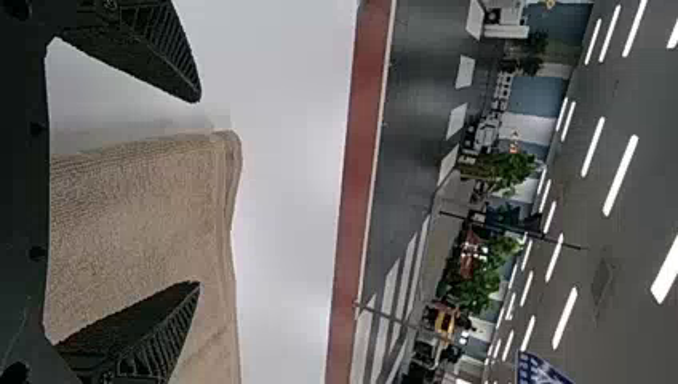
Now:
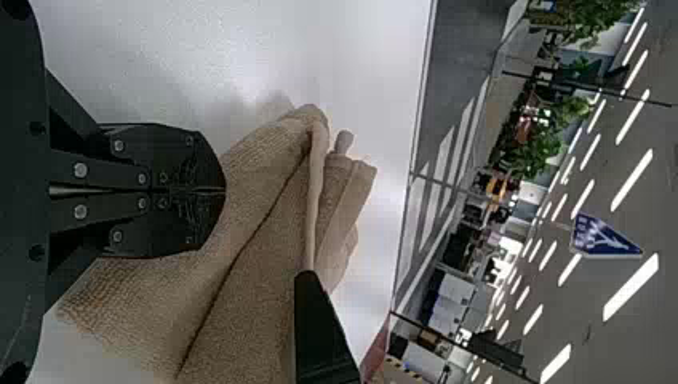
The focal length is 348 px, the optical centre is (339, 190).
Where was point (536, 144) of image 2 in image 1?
[478, 279]
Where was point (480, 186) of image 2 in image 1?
[429, 321]
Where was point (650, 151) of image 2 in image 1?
[574, 289]
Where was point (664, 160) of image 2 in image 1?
[586, 299]
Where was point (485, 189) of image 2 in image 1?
[434, 324]
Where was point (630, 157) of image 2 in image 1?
[560, 294]
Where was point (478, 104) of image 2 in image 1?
[421, 240]
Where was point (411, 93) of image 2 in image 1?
[330, 233]
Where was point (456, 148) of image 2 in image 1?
[403, 280]
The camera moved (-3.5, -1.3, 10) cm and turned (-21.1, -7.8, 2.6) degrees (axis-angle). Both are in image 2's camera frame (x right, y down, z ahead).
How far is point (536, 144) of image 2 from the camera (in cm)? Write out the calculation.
In image 1: (478, 279)
Lens distortion: small
With the camera's turn undone = (478, 279) rotated by (21.1, 7.8, -2.6) degrees = (534, 142)
Disparity in x = 534 - 536 = -2 px, too small to triangulate
Depth ≈ 1001.5 cm
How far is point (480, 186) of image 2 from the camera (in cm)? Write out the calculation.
In image 1: (429, 321)
Lens distortion: small
With the camera's turn undone = (429, 321) rotated by (21.1, 7.8, -2.6) degrees = (477, 185)
Disparity in x = 477 - 480 = -3 px, too small to triangulate
Depth ≈ 847.8 cm
